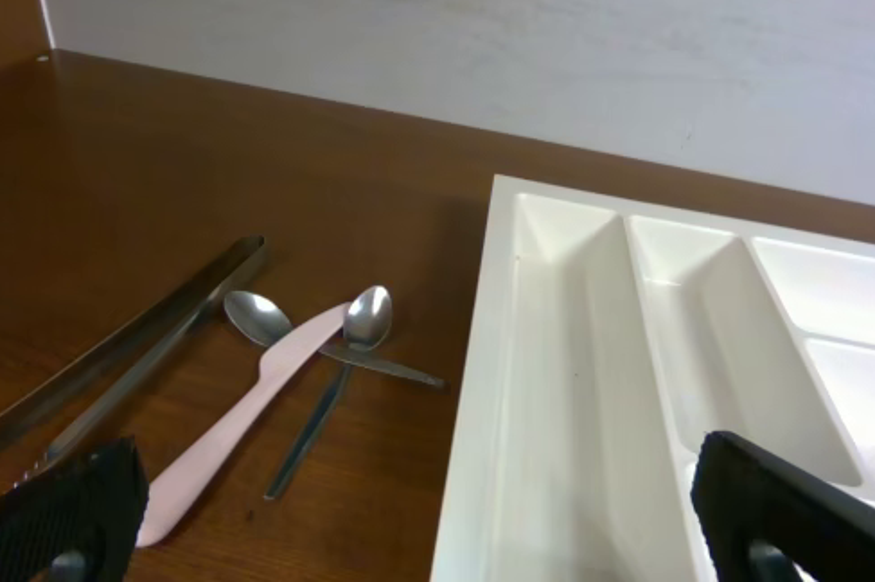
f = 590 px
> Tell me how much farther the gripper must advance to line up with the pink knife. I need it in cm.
about 11cm
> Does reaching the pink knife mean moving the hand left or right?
left
